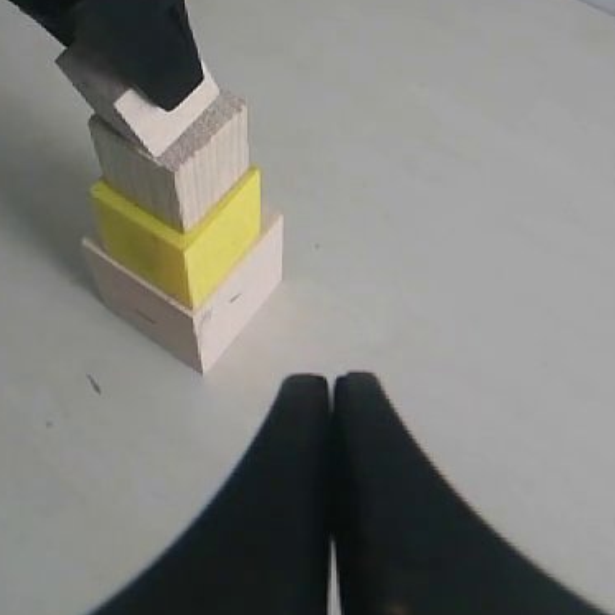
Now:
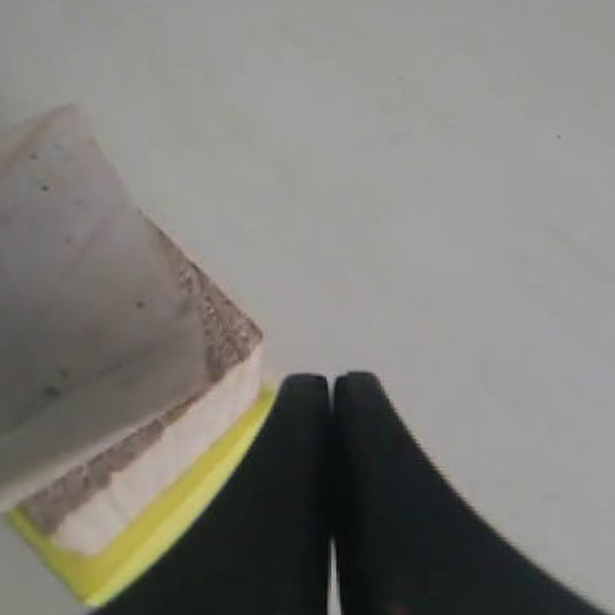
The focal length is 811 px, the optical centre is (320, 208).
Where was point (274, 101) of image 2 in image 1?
[237, 88]
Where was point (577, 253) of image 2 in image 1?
[441, 150]
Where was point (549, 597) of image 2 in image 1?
on the gripper
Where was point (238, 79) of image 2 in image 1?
[212, 79]
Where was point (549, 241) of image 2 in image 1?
[423, 146]
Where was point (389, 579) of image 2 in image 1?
on the gripper
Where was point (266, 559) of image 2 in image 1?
on the gripper
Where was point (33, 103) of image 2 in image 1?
[84, 109]
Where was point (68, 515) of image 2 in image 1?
[181, 166]
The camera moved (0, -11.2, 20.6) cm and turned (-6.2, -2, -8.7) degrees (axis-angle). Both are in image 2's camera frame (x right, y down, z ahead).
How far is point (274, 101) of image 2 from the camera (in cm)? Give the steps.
Match in image 1: (237, 88)
Lens distortion: small
Corrected for the turn = (237, 88) rotated by (6.2, 2, 8.7) degrees = (290, -12)
Disparity in y = -12 - 101 = -113 px
Pixels from centre = -12 - 208 = -220 px
Depth = (focal length * move down - pixels from centre * move ahead) / disparity = (811 * (-11.2) - (-220) * 20.6) / (-113) = (-9083.2 - (-4532)) / (-113) = -4551.2 / (-113) = 40.3 cm
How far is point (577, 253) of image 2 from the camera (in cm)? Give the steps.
Match in image 1: (441, 150)
Lens distortion: small
Corrected for the turn = (441, 150) rotated by (6.2, 2, 8.7) degrees = (486, 82)
Disparity in y = 82 - 253 = -171 px
Pixels from centre = 82 - 208 = -126 px
Depth = (focal length * move down - pixels from centre * move ahead) / disparity = (811 * (-11.2) - (-126) * 20.6) / (-171) = (-9083.2 - (-2595.6)) / (-171) = -6487.6 / (-171) = 37.9 cm
